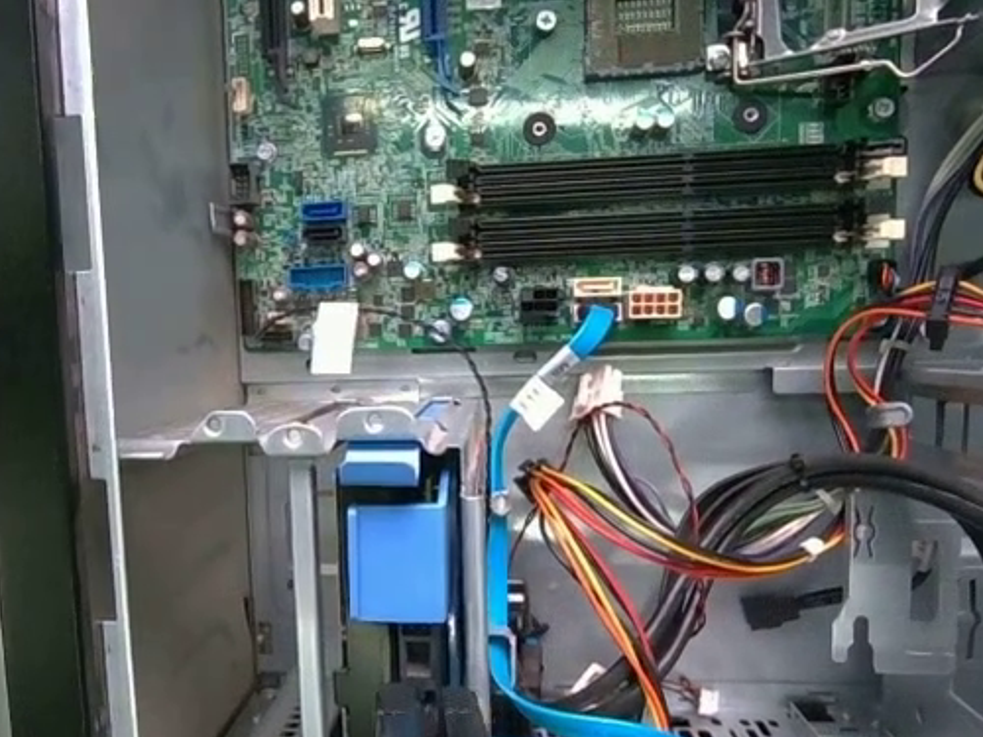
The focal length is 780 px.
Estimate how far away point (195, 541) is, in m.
0.275
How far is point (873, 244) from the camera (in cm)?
27.6
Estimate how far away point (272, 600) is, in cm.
34.1
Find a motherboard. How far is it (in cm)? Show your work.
Pixel: (492, 134)
Opposite edges: (231, 143), (901, 143)
Size in the image = 901 - 231 = 670 px
Real size ≈ 24.2 cm
Depth = focal length · real size / size in the image = 780 · 24.2 / 670 = 28.2 cm
